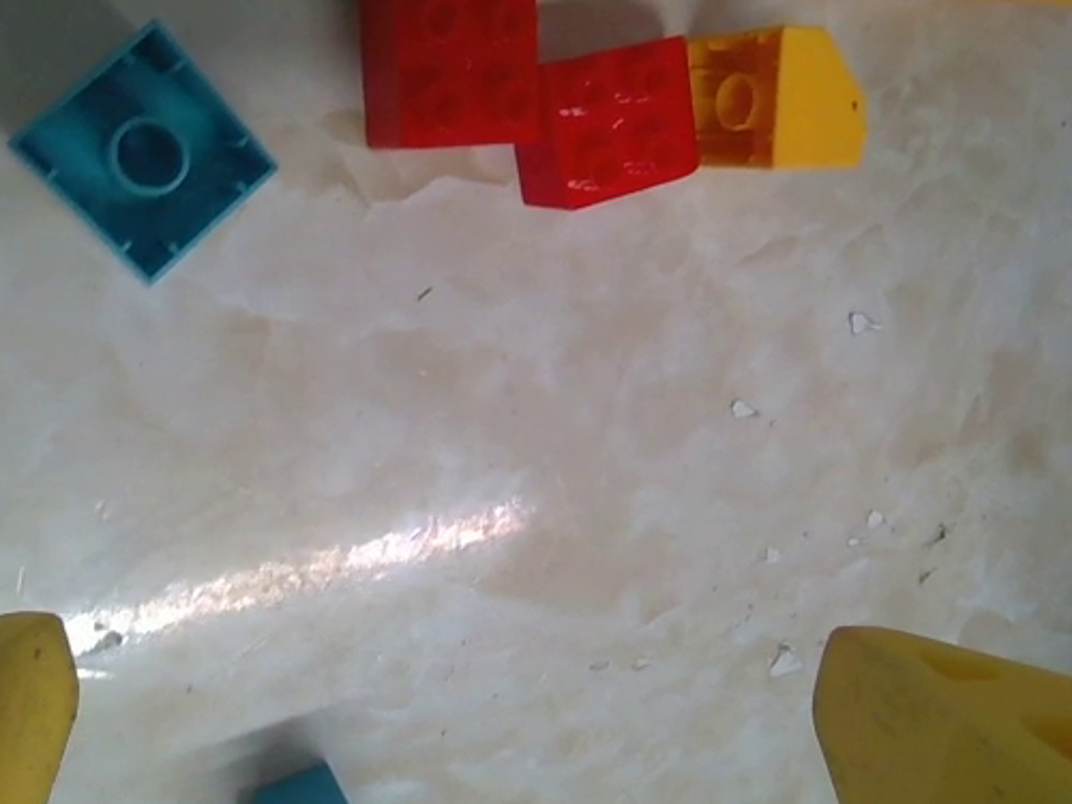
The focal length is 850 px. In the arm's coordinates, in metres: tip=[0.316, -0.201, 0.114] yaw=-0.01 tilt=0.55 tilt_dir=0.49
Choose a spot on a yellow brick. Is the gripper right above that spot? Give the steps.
Yellow brick: at (775, 99)
Spot straight below the gripper: (226, 430)
Error right in the image ~ 0.117 m
Error up in the image ~ 0.071 m
Image right, in the arm's axes = (cos(yaw), sin(yaw)) = (cos(-0.01), sin(-0.01)) = (1.000, -0.010)
Image up, in the arm's axes = (-sin(yaw), cos(yaw)) = (0.010, 1.000)
Move = error right * image right + error up * image up = 0.117 * (1.000, -0.010) + 0.071 * (0.010, 1.000) = (0.118, 0.070) m
Target = tip + move = (0.316, -0.201) + (0.118, 0.070) = (0.434, -0.131) m
Length of the move = sqrt(0.118**2 + 0.070**2) = 0.137 m
Lined up (within 0.02 m)? 0.137 >= 0.02, so no
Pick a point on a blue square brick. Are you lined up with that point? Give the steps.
Blue square brick: at (144, 155)
Spot straight below the gripper: (226, 430)
Error right in the image ~ -0.017 m
Error up in the image ~ 0.057 m
Image right, in the arm's axes = (cos(yaw), sin(yaw)) = (cos(-0.01), sin(-0.01)) = (1.000, -0.010)
Image up, in the arm's axes = (-sin(yaw), cos(yaw)) = (0.010, 1.000)
Move = error right * image right + error up * image up = -0.017 * (1.000, -0.010) + 0.057 * (0.010, 1.000) = (-0.016, 0.057) m
Target = tip + move = (0.316, -0.201) + (-0.016, 0.057) = (0.300, -0.144) m
Length of the move = sqrt((-0.016)**2 + 0.057**2) = 0.059 m
Lined up (within 0.02 m)? 0.059 >= 0.02, so no
